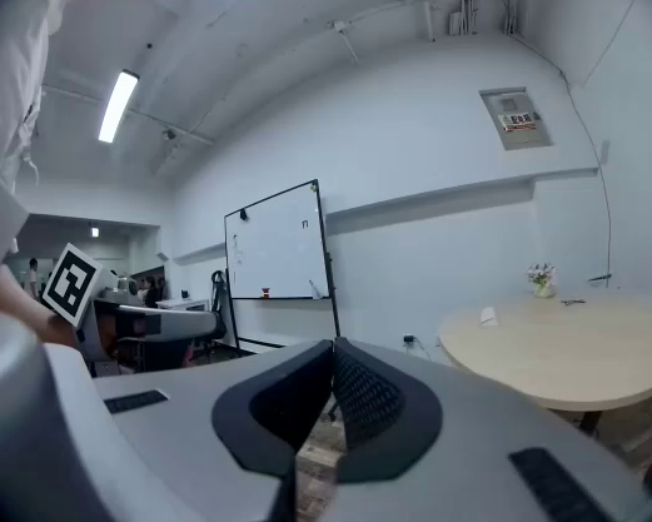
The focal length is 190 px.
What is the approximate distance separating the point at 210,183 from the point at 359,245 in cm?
225.6

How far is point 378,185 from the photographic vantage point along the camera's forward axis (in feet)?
4.19

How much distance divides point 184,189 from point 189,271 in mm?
1397

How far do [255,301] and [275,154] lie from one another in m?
1.56

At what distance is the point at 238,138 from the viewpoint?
6.751 feet

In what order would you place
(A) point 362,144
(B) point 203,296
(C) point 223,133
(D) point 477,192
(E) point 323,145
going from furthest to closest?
(B) point 203,296 > (C) point 223,133 > (E) point 323,145 > (A) point 362,144 > (D) point 477,192

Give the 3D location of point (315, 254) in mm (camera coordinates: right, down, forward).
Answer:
(-73, -45, 1369)

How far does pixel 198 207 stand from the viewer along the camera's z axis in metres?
2.46

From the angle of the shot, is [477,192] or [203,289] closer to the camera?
[477,192]

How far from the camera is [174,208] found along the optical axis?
2929 millimetres

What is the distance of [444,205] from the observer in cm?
120.4

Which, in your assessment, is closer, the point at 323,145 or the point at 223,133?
the point at 323,145

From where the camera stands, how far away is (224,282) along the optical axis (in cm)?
223.5

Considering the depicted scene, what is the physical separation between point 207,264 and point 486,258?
10.432ft

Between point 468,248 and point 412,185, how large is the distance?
60.9 centimetres

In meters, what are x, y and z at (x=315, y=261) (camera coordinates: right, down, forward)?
(-0.073, 0.000, 1.370)

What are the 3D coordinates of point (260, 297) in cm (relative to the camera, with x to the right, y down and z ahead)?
(-58.1, 32.6, 164.6)

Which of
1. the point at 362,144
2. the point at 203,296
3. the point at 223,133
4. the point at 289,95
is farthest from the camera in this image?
the point at 203,296

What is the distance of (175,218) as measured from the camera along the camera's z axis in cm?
288.1

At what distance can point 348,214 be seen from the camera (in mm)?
1526

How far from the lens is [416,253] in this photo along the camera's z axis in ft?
4.31

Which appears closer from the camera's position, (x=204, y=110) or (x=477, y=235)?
(x=477, y=235)

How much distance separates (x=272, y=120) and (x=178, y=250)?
2.56 meters
